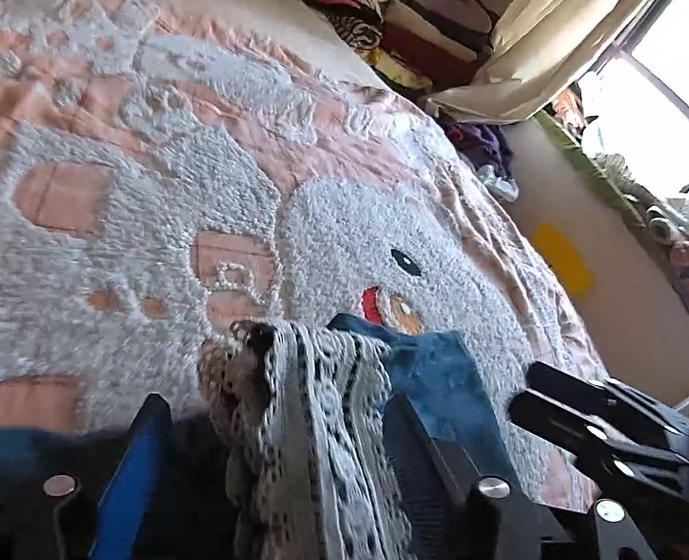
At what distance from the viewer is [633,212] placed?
4.710ft

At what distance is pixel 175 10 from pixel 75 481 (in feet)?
1.678

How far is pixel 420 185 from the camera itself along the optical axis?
47.9 centimetres

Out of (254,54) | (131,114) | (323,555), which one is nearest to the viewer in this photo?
(323,555)

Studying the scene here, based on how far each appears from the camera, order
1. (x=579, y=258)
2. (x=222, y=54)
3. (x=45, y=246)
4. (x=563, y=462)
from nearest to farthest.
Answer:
(x=45, y=246) → (x=563, y=462) → (x=222, y=54) → (x=579, y=258)

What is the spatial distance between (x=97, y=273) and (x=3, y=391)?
0.218ft

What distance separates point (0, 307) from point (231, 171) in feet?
0.570

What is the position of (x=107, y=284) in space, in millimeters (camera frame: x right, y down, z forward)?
(-97, 1, 156)

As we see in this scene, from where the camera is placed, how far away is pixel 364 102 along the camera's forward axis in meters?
0.623

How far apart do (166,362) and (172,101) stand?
0.210 m

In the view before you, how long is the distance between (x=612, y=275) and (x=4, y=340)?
1822 millimetres

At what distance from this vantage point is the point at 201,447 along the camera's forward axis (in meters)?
0.127

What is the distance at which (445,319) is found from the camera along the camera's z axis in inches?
12.04

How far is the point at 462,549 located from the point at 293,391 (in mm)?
70

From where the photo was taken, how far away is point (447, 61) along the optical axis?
1.683m

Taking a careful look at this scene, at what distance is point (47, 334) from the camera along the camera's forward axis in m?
0.126

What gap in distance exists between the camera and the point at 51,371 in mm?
119

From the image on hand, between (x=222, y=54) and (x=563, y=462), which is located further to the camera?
(x=222, y=54)

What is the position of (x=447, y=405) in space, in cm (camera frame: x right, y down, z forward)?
(5.4, 6.2, 20.5)

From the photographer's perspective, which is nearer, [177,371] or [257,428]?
[257,428]

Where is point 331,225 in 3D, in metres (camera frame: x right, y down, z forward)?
(-0.009, -0.037, 0.291)

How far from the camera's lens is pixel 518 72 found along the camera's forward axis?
1605 millimetres
